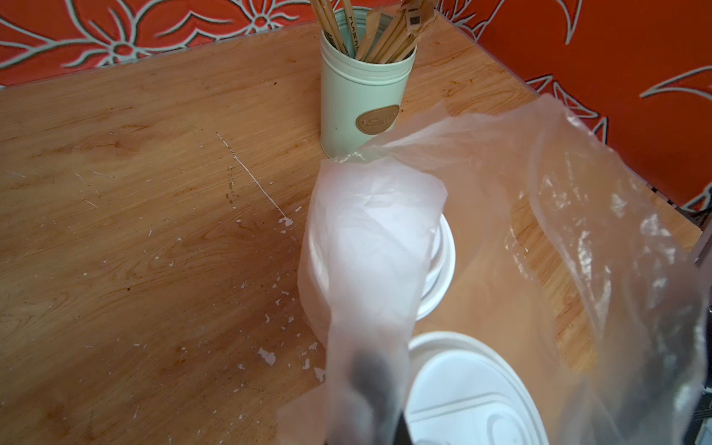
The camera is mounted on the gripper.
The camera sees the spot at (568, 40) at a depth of 50.6 cm.
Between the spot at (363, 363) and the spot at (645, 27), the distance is 65.8 cm.
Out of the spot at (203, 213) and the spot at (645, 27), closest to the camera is the spot at (203, 213).
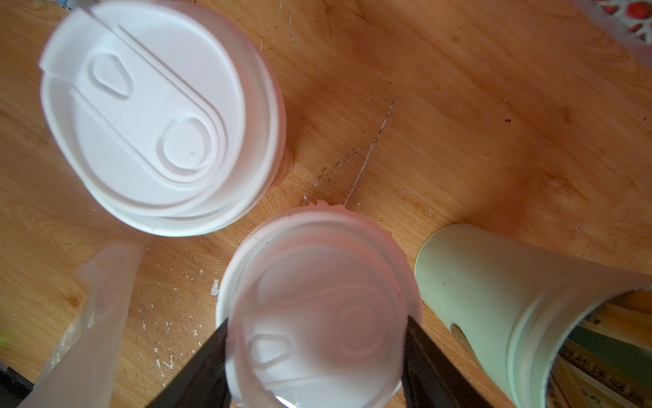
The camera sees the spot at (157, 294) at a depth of 27.7 cm.
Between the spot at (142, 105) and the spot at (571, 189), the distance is 39.7 cm.
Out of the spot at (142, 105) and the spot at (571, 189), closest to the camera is the spot at (142, 105).
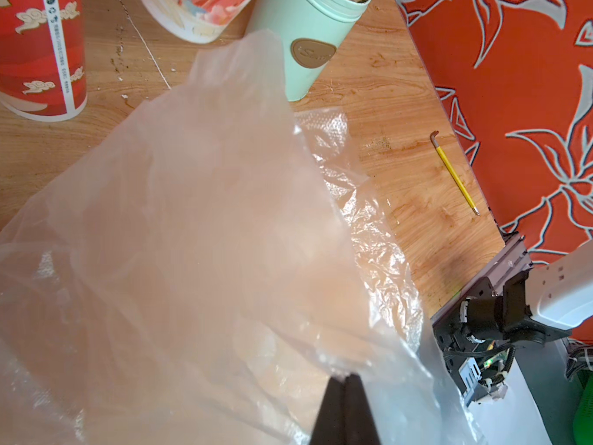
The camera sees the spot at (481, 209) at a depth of 58.4 cm.
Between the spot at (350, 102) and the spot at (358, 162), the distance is 11.0 cm.
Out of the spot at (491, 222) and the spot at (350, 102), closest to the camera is the spot at (350, 102).
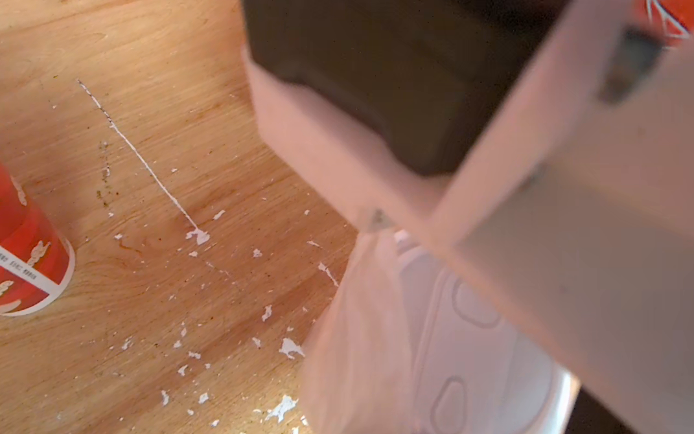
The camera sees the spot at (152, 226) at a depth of 34.5 cm.
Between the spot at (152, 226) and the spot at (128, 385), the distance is 10.7 cm.
